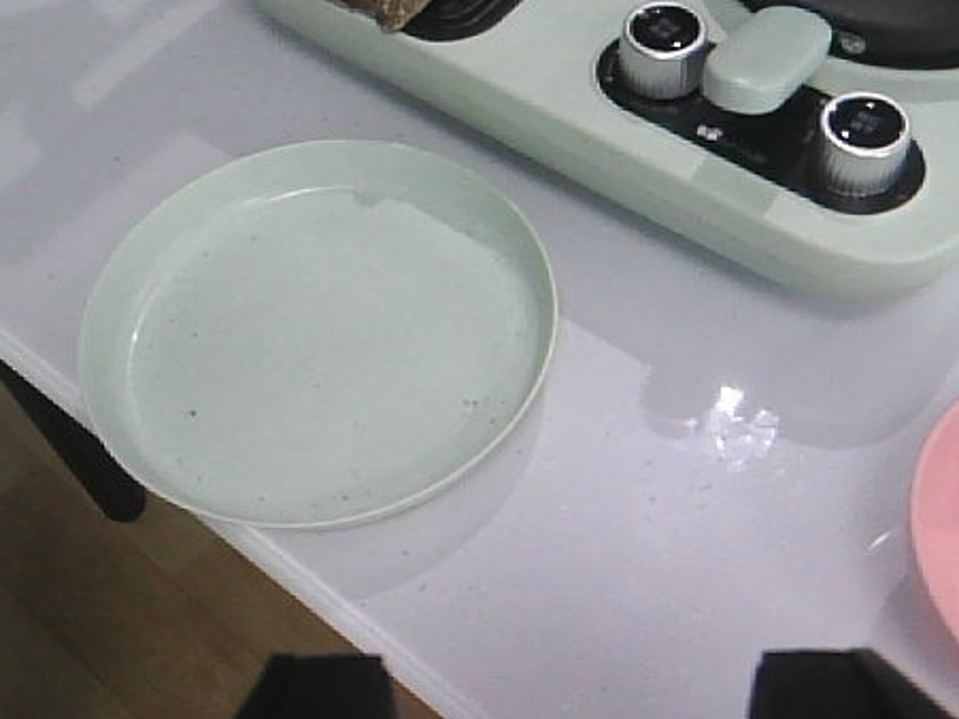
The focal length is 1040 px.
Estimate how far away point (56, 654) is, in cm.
120.4
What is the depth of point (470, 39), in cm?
42.9
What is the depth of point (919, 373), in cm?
41.6
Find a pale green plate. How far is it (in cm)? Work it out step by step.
Location: (322, 332)
Edge pixels: (81, 333), (553, 333)
Apparent size = 553 - 81 = 472 px
Physical size ~ 18.4 cm
Depth = focal length * physical size / apparent size = 1040 * 18.4 / 472 = 40.5 cm
